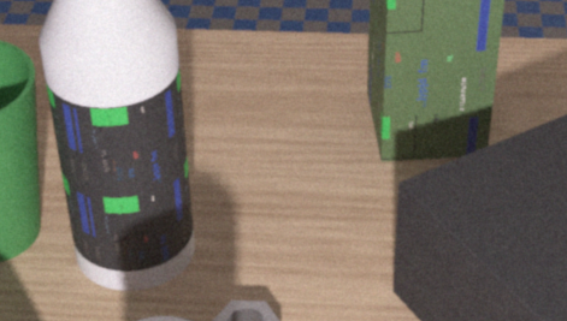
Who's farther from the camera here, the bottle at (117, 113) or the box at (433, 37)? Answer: the box
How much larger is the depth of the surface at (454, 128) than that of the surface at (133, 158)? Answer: 0.129 meters
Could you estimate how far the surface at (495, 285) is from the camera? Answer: 0.617 meters
